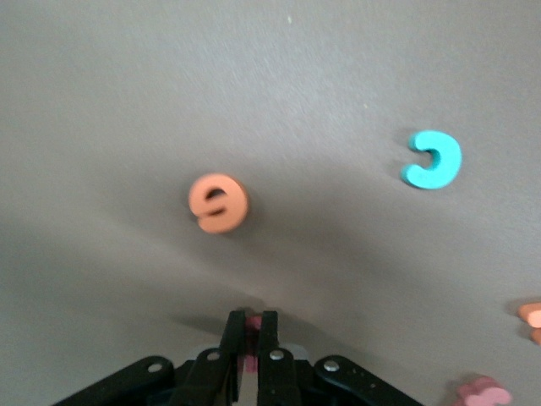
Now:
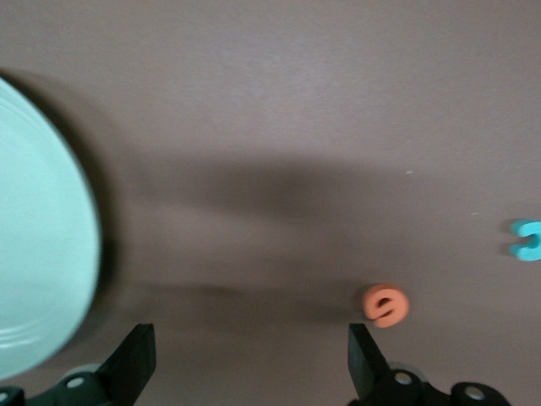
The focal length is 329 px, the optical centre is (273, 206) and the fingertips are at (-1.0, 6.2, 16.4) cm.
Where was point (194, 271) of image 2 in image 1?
out of view
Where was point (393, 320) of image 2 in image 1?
[224, 225]
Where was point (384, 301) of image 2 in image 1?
[216, 193]
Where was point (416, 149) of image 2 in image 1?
out of view
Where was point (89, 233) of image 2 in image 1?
out of view
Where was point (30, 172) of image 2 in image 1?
out of view
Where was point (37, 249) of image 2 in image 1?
out of view
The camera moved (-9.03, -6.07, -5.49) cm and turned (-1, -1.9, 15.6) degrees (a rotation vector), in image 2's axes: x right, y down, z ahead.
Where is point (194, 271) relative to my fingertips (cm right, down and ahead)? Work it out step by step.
In image 1: out of view, so can't triangulate
Estimated depth ≈ 20.7 cm
Right of the camera = (x − centre x) × depth / focal length = (194 − 273) × 20.7 / 329 = -5.0 cm
Down from the camera = (y − centre y) × depth / focal length = (271 − 206) × 20.7 / 329 = 4.1 cm
Offset = (right, down, depth) − fingertips = (-5.0, 4.1, 20.7) − (-1.0, 6.2, 16.4) = (-4.0, -2.1, 4.3) cm
Would closing now pinch that exact spot? no
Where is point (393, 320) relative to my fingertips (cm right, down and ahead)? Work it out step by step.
In image 1: (224, 225)
Lens distortion: small
Corrected for the turn = (224, 225) rotated by (1, 1.9, -15.6) degrees = (241, 230)
Shift in x = 241 − 393 = -152 px
Pixels from centre = 241 − 273 = -32 px
Depth = (focal length × move right − pixels from centre × move ahead) / shift = (329 × (-9.03) − (-32) × (-5.49)) / (-152) = (-2970.87 − 175.68) / (-152) = -3146.55 / (-152) = 20.7 cm
Right of the camera = (x − centre x) × depth / focal length = (393 − 273) × 20.7 / 329 = 7.6 cm
Down from the camera = (y − centre y) × depth / focal length = (320 − 206) × 20.7 / 329 = 7.2 cm
Offset = (right, down, depth) − fingertips = (7.6, 7.2, 20.7) − (-1.0, 6.2, 16.4) = (8.6, 1.0, 4.3) cm
Would closing now pinch that exact spot? no
